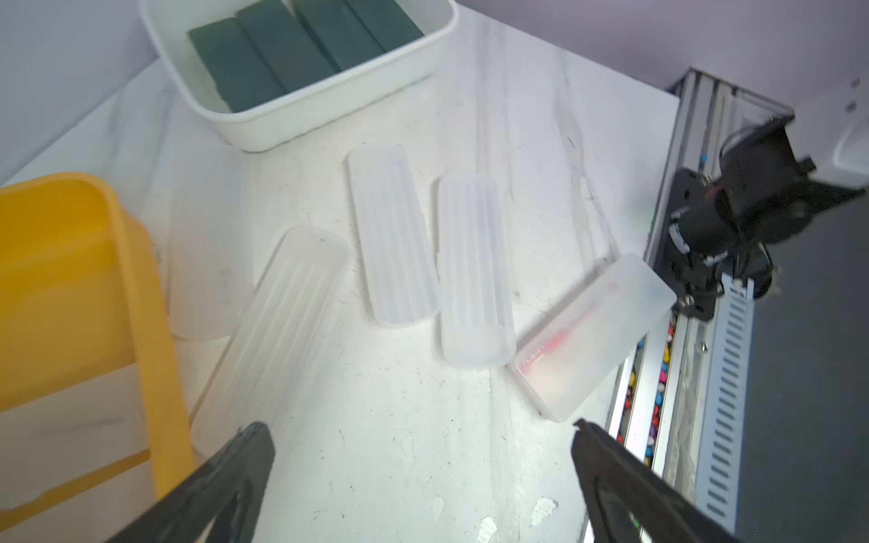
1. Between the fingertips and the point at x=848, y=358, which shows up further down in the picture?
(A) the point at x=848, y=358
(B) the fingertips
(B) the fingertips
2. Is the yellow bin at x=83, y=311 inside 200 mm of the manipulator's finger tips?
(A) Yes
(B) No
(B) No
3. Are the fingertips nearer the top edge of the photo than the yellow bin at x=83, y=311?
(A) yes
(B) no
(B) no
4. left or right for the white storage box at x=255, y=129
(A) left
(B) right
(A) left
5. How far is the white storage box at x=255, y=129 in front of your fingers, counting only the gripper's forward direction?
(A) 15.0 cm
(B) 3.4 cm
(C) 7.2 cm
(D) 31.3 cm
(D) 31.3 cm
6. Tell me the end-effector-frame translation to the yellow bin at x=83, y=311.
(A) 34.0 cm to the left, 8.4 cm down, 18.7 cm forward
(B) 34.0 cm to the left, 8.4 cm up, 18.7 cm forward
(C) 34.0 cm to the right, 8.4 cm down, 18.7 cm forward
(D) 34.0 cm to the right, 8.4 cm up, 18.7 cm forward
(A) 34.0 cm to the left, 8.4 cm down, 18.7 cm forward
